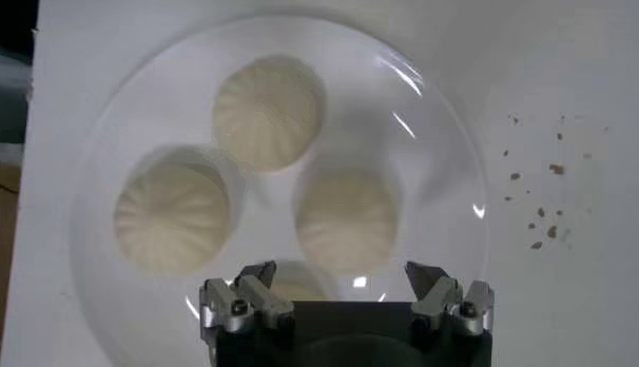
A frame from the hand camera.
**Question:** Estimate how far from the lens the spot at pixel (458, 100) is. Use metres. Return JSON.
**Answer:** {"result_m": 0.300}

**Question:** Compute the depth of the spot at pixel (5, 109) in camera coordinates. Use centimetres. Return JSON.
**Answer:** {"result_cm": 75.3}

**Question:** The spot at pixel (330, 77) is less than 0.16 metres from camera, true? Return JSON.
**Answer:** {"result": false}

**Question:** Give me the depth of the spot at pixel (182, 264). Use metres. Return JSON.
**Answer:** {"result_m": 0.240}

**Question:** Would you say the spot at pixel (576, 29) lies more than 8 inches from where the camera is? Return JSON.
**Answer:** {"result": true}

